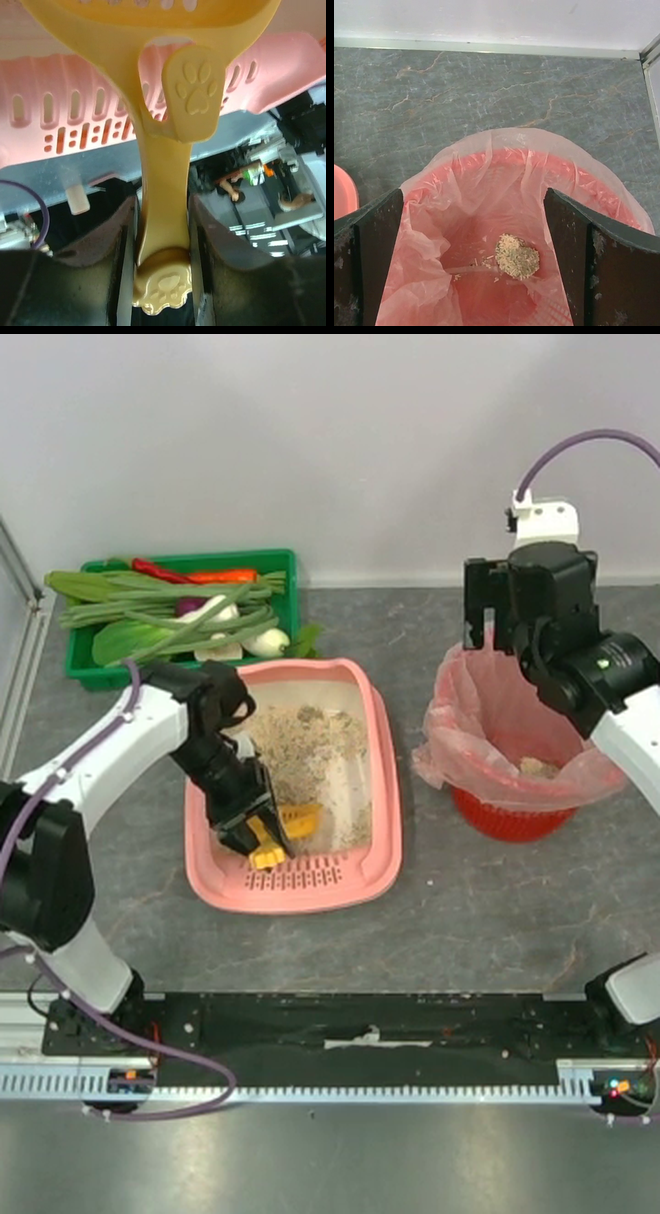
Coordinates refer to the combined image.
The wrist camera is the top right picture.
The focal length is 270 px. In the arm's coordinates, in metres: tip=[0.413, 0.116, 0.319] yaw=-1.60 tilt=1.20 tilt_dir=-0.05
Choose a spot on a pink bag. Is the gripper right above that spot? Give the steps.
Pink bag: at (484, 170)
Going straight down, the gripper lands at: (462, 229)
Offset right in the picture: about 0.017 m
Offset up in the picture: about 0.041 m
Picture right, in the arm's axes = (cos(yaw), sin(yaw)) = (cos(-1.60), sin(-1.60)) = (-0.029, -1.000)
Picture up, in the arm's axes = (-sin(yaw), cos(yaw)) = (1.000, -0.029)
Move = offset right * picture right + offset up * picture up = 0.017 * (-0.029, -1.000) + 0.041 * (1.000, -0.029) = (0.041, -0.018) m
New position = tip + move = (0.413, 0.116) + (0.041, -0.018) = (0.454, 0.098) m
Distance to move = sqrt(0.041^2 + (-0.018)^2) = 0.045 m
Lined up (within 0.02 m)? 0.045 >= 0.02, so no
